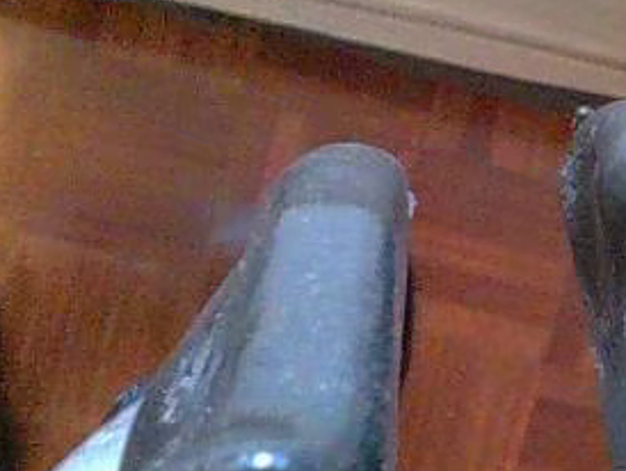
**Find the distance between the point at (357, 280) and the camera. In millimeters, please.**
67

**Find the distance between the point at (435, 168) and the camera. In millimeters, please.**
681

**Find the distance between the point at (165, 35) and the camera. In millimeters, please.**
672

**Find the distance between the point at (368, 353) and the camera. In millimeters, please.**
63

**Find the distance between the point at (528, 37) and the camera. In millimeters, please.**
380

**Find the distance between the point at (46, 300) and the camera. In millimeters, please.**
697

